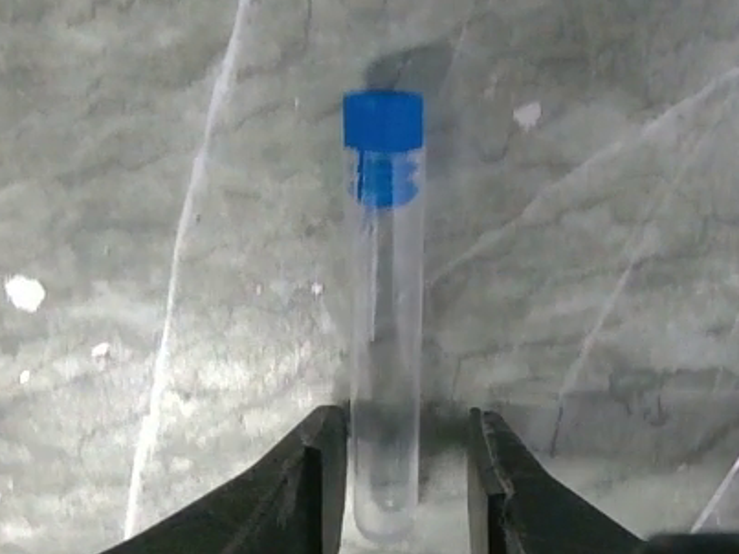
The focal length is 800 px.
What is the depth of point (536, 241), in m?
0.14
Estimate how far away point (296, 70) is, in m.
0.13
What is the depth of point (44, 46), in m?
0.13
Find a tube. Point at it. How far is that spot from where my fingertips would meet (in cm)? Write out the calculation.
Where the fingertips would meet: at (407, 430), depth ≈ 14.9 cm
Tube: at (382, 114), depth ≈ 12.5 cm
Ahead = object depth - fingertip depth = 12.5 - 14.9 = -2.4 cm
Right of the fingertips ≈ -0.3 cm
Down from the fingertips ≈ -5.2 cm
Total distance = √(ahead² + right² + down²) = √((-2.4)² + (-0.3)² + (-5.2)²) = 5.7 cm
